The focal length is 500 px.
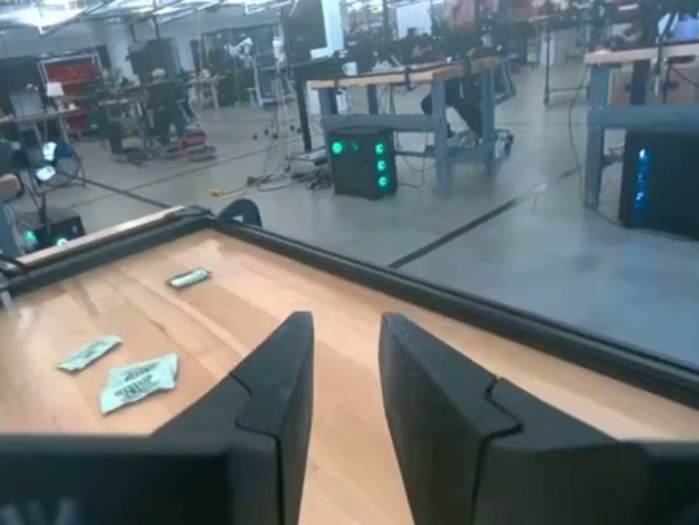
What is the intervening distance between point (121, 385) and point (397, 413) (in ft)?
1.302

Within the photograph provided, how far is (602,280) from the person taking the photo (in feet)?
7.551

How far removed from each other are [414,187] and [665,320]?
2218 mm

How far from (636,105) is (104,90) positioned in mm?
4107

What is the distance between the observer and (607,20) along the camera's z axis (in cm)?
289.9

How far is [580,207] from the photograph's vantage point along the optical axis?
3.152 meters

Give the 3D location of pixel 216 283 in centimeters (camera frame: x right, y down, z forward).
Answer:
(-16.5, 2.6, 60.8)

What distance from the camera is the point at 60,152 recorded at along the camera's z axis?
3.999 meters

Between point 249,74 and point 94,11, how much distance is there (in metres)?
1.448

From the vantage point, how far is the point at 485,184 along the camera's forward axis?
12.416 ft

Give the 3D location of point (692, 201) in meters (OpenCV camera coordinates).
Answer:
(1.669, -0.300, 2.623)

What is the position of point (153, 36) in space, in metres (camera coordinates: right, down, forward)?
(-1.792, -2.067, 4.372)

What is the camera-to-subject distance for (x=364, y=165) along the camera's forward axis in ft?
12.026

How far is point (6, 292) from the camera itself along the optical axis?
62.3 cm

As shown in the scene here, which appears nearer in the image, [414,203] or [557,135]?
[414,203]

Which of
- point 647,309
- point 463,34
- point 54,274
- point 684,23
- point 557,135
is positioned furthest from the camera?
point 557,135

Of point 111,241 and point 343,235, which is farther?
point 343,235

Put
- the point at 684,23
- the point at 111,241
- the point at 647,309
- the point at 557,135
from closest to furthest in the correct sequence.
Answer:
the point at 111,241
the point at 647,309
the point at 684,23
the point at 557,135

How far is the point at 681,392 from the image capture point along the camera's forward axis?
0.348 metres

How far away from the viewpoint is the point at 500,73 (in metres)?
3.803

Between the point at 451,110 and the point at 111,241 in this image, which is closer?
the point at 111,241

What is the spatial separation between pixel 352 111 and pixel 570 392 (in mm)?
4068

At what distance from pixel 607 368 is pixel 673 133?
2.736 meters
